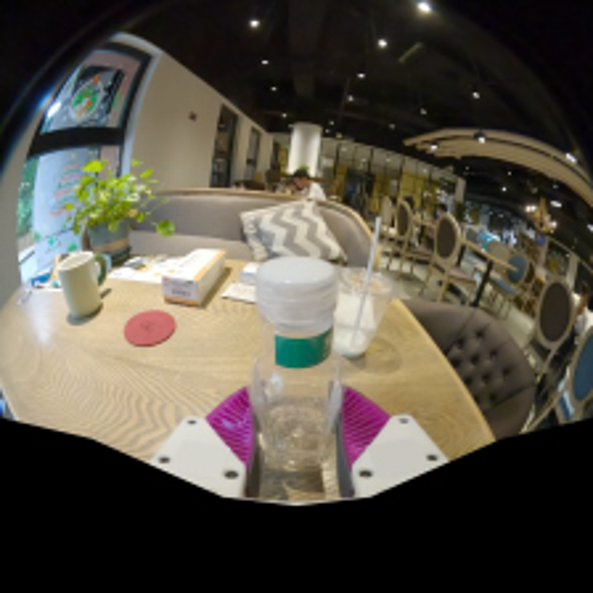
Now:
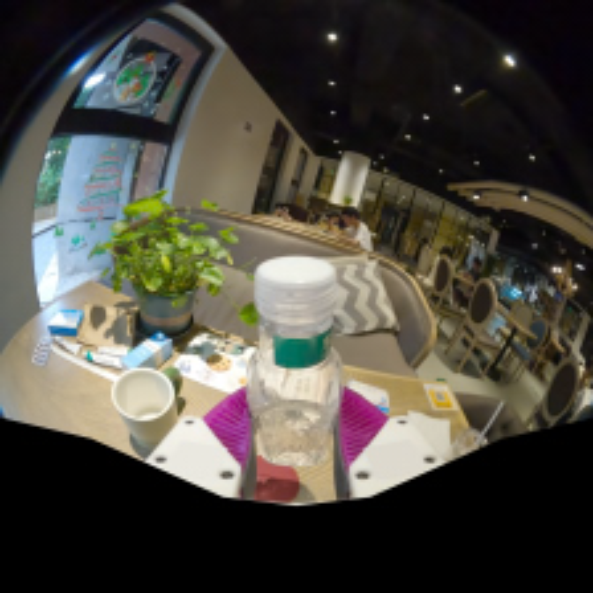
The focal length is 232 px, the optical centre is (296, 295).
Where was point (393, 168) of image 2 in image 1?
[346, 132]
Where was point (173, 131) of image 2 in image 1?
[123, 132]
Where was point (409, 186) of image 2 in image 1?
[365, 147]
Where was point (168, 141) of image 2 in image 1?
[119, 142]
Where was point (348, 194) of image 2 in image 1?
[303, 163]
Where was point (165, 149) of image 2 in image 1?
[118, 149]
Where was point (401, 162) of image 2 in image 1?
[353, 126]
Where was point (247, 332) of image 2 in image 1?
hidden
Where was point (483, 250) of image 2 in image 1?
[450, 198]
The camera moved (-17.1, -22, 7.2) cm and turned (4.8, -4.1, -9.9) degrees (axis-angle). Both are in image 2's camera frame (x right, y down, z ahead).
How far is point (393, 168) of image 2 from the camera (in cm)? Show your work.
Match in image 1: (346, 132)
Lens distortion: too large to triangulate
Estimated depth ≈ 475.1 cm
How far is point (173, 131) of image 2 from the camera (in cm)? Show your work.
Match in image 1: (123, 132)
Lens distortion: too large to triangulate
Estimated depth ≈ 120.1 cm
